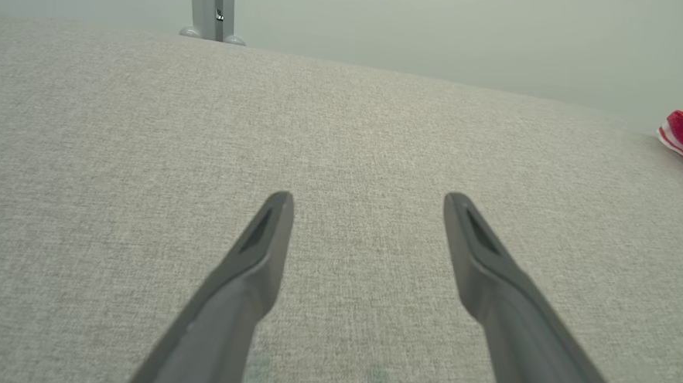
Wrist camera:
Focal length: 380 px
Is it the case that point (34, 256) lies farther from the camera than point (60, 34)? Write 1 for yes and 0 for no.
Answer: 0
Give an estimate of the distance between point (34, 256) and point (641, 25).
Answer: My estimate is 83.9 cm.
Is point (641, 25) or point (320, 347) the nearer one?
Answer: point (320, 347)
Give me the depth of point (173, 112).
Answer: That's 23.7 cm.
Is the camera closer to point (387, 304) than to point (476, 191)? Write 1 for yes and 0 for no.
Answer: 1
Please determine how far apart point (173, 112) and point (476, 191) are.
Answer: About 19.8 cm apart.
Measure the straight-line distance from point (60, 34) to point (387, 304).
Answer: Looks like 32.5 cm.
